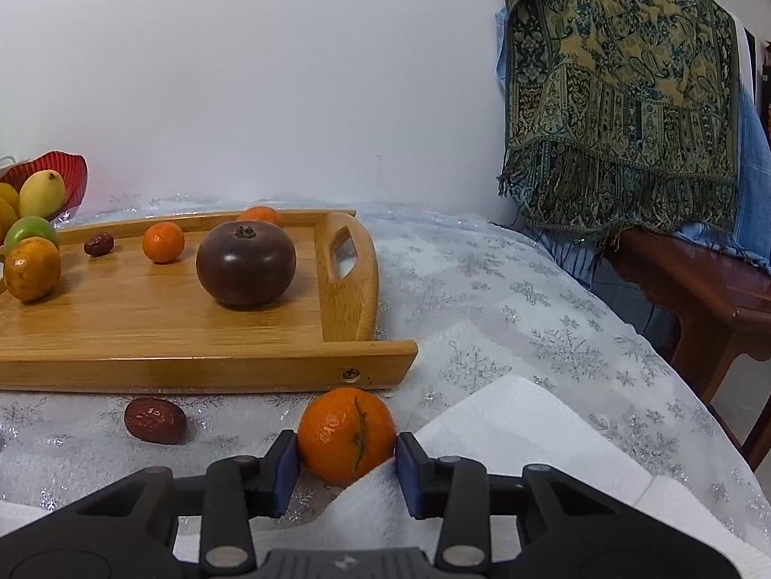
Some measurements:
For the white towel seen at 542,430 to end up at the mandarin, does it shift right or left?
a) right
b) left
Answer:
b) left
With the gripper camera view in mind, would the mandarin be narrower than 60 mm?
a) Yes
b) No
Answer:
a) Yes
